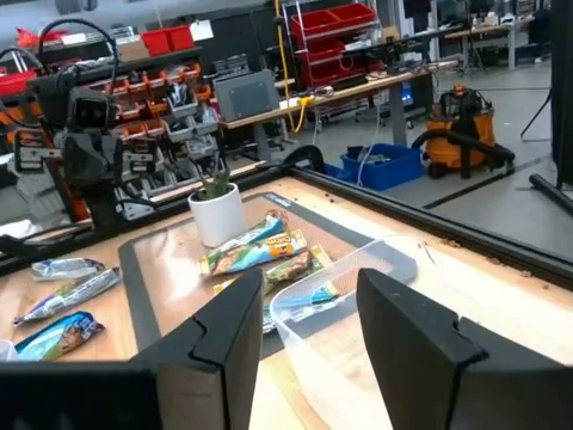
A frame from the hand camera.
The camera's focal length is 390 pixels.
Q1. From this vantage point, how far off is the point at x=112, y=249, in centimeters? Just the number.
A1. 64.0

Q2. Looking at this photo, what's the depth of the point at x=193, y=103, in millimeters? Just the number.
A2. 2171

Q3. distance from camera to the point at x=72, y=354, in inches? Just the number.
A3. 15.5

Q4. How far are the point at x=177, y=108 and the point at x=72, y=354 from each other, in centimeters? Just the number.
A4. 193.3

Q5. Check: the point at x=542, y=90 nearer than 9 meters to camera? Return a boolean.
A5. True

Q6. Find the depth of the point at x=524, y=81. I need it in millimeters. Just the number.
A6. 4981

